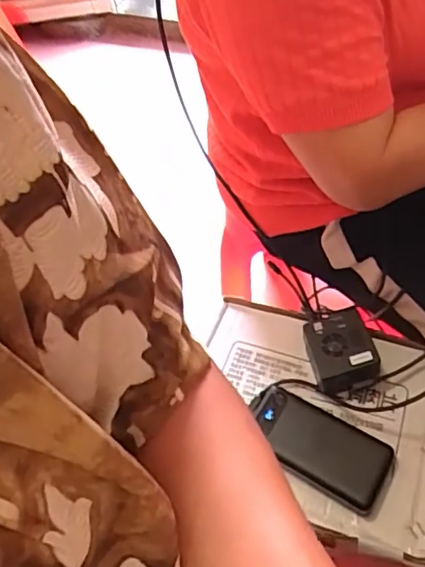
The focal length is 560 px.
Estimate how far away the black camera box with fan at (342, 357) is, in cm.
67.4
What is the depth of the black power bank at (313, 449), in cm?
61.7
